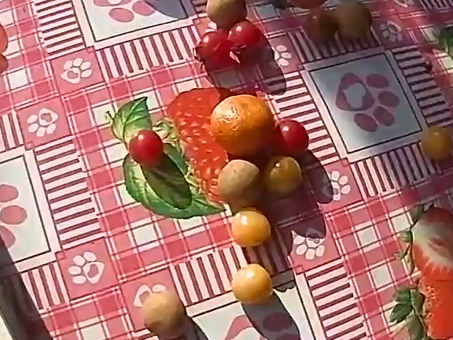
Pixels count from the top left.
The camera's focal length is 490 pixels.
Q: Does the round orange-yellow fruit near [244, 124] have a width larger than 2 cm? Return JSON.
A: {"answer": true}
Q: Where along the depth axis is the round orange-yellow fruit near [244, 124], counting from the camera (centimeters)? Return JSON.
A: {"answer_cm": 25.7}
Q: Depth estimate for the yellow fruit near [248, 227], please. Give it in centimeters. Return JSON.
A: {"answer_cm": 26.4}
